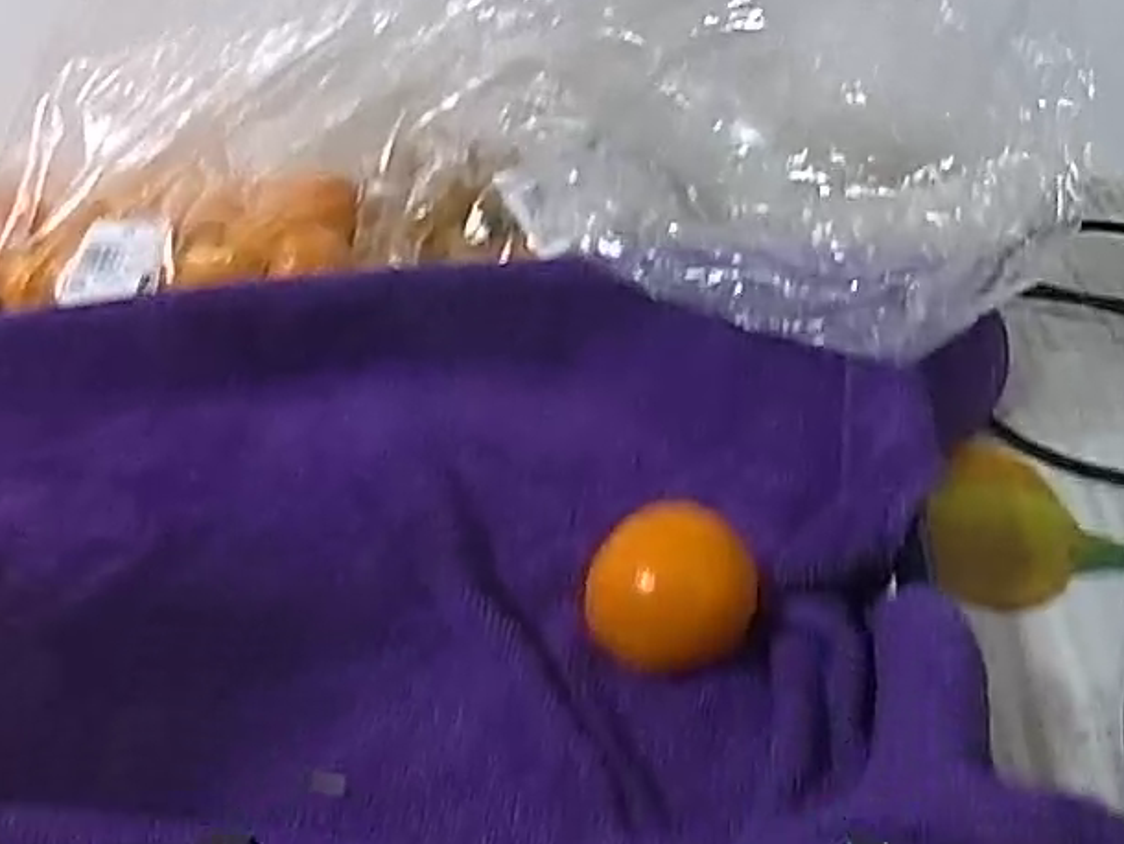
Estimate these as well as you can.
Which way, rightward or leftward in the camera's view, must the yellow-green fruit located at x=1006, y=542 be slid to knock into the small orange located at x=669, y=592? leftward
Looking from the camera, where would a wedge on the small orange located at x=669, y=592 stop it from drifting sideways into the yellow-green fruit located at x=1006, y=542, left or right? right
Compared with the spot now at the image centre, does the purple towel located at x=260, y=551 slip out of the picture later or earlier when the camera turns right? earlier
